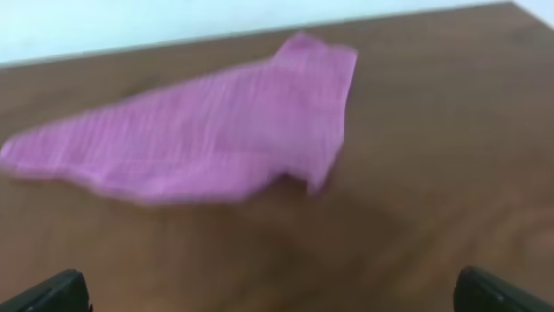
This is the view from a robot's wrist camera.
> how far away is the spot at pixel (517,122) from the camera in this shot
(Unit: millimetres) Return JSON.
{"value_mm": 381}
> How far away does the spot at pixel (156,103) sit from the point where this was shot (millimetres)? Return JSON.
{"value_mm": 358}
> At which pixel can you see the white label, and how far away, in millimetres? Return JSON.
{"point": null, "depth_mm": null}
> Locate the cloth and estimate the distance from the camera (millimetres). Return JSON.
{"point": [200, 138], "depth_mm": 326}
